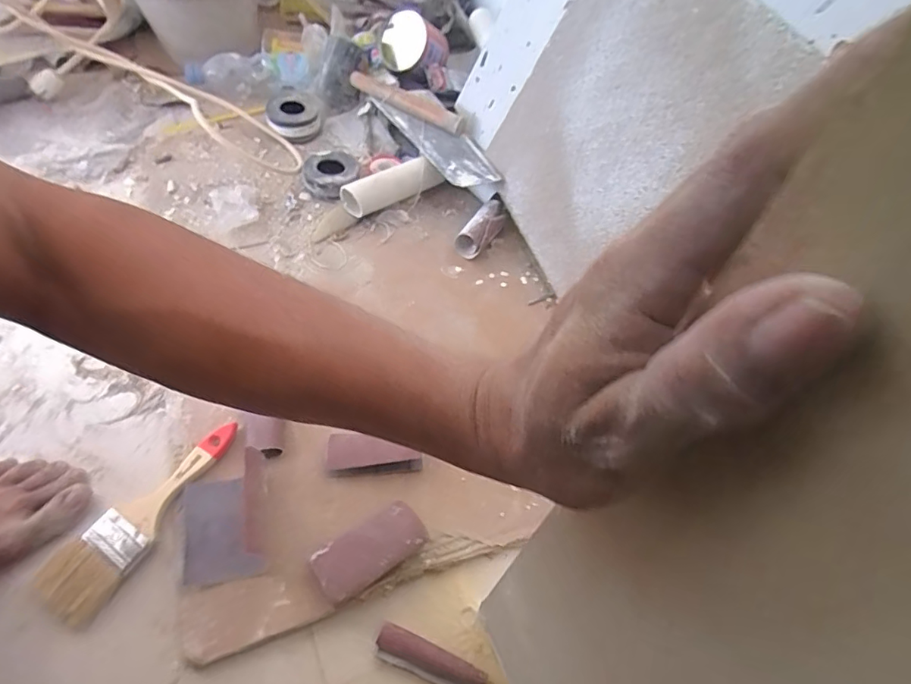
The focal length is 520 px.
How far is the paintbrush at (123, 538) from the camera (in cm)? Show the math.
Edge pixels: (234, 421), (62, 622)
True size across the line of sight: about 25.7 cm
Apparent size = sqrt((234 - 62)^2 + (622 - 421)^2) = 265 px
Depth = focal length * true size / apparent size = 520 * 25.7 / 265 = 50.4 cm
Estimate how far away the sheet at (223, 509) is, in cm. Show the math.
Edge pixels: (246, 447), (246, 578)
True size across the line of sight: about 12.1 cm
Apparent size = 578 - 447 = 131 px
Depth = focal length * true size / apparent size = 520 * 12.1 / 131 = 48.0 cm
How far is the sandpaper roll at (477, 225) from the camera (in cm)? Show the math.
Edge pixels: (503, 204), (459, 255)
True size across the line of sight: about 10.1 cm
Apparent size = sqrt((503 - 459)^2 + (255 - 204)^2) = 67 px
Depth = focal length * true size / apparent size = 520 * 10.1 / 67 = 78.4 cm
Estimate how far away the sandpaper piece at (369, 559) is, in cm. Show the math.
Edge pixels: (319, 585), (419, 517)
True size across the line of sight: about 11.4 cm
Apparent size = sqrt((419 - 319)^2 + (585 - 517)^2) = 121 px
Depth = focal length * true size / apparent size = 520 * 11.4 / 121 = 49.0 cm
